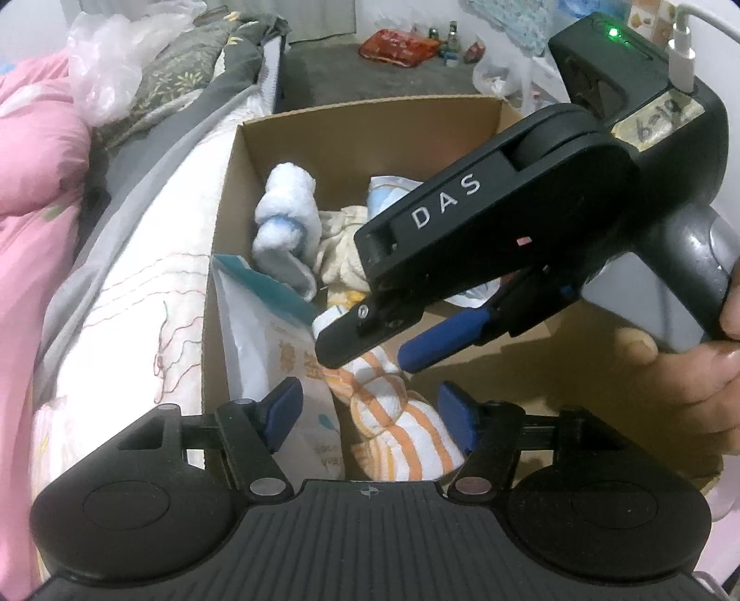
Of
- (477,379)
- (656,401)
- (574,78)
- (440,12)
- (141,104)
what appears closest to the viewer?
(574,78)

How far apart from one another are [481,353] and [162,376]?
0.672 ft

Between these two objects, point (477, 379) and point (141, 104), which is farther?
point (141, 104)

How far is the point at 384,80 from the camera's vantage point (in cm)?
143.5

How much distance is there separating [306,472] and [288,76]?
195.6 cm

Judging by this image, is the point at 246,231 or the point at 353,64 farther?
the point at 353,64

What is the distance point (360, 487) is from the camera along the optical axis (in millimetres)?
61

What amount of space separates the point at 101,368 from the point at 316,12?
2.658 metres

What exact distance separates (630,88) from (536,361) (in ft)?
0.657

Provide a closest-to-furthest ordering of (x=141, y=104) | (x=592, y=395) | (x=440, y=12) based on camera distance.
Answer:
(x=592, y=395), (x=141, y=104), (x=440, y=12)

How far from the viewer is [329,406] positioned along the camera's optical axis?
0.183m

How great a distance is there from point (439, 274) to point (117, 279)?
0.765 ft

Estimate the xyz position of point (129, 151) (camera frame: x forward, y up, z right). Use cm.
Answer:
(34.5, 20.6, -32.2)

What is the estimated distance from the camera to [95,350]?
0.562 ft

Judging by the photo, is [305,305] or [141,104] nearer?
[305,305]

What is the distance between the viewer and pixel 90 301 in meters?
0.199

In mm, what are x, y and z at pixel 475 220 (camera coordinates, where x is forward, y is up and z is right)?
(73, 19, 23)

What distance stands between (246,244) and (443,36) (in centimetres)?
222.8

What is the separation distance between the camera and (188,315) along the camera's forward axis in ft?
0.591

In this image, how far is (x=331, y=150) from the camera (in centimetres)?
25.1

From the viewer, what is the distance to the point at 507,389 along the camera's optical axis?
22.2 cm

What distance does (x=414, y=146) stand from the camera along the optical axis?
0.864 ft

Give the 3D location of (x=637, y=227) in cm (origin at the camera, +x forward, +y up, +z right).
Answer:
(7.5, 2.2, 7.5)
